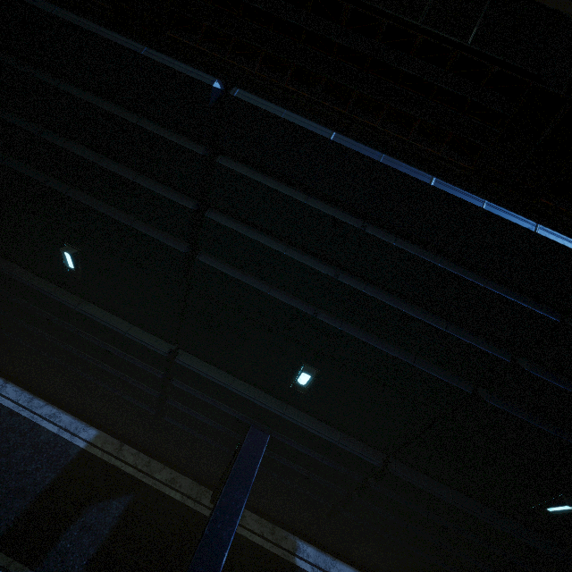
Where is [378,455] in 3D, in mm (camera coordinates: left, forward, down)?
(-2296, 7098, 4203)

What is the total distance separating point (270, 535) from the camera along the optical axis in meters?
9.93

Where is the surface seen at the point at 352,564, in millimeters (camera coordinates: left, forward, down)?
(-2352, 10102, 9833)

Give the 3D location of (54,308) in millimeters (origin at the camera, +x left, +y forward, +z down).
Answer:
(6201, 7676, 612)

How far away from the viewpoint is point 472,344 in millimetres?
4777

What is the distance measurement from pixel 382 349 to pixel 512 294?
85.8 inches

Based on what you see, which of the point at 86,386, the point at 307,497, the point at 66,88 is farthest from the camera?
the point at 86,386

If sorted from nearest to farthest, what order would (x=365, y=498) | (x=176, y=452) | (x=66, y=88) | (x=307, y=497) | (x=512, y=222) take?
(x=512, y=222) → (x=66, y=88) → (x=365, y=498) → (x=307, y=497) → (x=176, y=452)

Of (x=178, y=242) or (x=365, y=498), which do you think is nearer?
(x=178, y=242)

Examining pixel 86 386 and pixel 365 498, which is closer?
pixel 365 498

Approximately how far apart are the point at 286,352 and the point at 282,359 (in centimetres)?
25

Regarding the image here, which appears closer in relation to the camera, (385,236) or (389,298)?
(385,236)

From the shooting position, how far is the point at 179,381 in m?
7.82

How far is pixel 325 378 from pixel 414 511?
4628mm

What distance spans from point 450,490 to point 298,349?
5.31 meters

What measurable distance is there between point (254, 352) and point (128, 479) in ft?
24.9

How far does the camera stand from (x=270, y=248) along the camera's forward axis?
500cm

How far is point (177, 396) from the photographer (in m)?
8.00

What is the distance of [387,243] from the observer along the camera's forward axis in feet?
14.4

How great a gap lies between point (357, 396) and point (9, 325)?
411 inches

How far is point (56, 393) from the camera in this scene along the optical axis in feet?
34.6

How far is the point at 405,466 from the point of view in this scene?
7.10 metres

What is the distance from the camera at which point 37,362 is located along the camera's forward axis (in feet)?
30.8
